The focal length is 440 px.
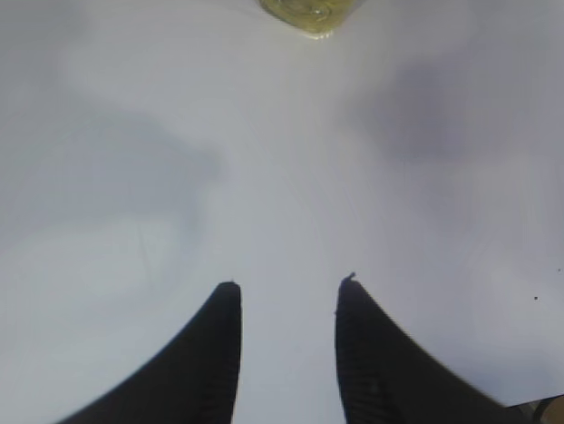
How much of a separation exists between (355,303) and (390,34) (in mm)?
247

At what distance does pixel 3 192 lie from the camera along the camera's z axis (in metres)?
0.274

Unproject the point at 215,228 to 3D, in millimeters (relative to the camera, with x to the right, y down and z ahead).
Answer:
(-43, 10, 288)

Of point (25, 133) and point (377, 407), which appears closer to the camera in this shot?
point (377, 407)

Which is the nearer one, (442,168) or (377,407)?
(377,407)

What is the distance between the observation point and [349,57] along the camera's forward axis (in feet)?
0.971

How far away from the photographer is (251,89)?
289 mm

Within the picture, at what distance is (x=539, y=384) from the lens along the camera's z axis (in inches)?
12.48

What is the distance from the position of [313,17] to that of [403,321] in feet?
0.682

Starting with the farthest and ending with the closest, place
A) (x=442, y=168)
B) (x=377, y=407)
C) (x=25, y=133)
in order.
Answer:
1. (x=442, y=168)
2. (x=25, y=133)
3. (x=377, y=407)

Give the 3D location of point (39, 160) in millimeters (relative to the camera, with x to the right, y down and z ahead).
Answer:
(-149, -32, 275)

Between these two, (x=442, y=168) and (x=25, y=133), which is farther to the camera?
(x=442, y=168)

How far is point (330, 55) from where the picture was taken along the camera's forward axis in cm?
29.5

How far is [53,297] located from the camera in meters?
0.278

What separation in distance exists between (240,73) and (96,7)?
0.097m

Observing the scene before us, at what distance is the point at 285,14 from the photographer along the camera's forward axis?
0.934ft

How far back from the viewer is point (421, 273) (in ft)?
0.998

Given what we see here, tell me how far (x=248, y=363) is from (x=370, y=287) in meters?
0.094

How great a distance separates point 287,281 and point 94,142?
0.151 meters

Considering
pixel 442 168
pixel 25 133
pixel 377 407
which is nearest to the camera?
pixel 377 407

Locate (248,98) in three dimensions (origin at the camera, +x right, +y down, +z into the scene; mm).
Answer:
(-22, -74, 289)

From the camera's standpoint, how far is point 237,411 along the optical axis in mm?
293

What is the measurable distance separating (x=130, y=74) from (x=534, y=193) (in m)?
0.283
